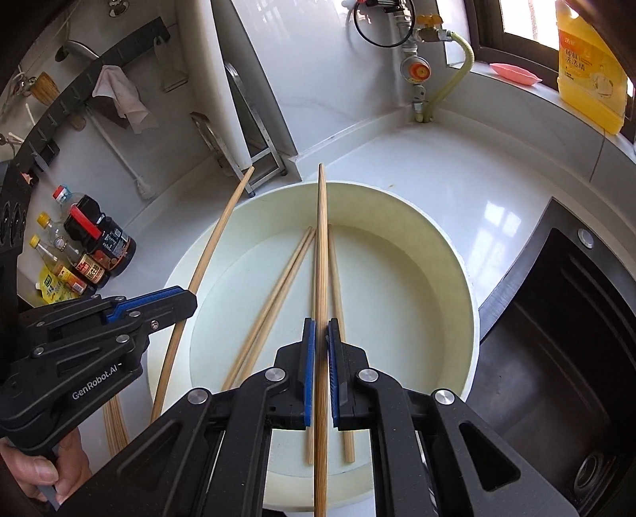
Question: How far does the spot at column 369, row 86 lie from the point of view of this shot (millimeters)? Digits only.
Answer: 343

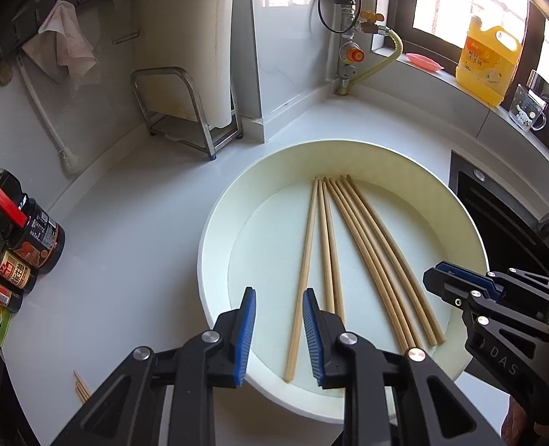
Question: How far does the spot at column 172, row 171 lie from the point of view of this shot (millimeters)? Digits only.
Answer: 367

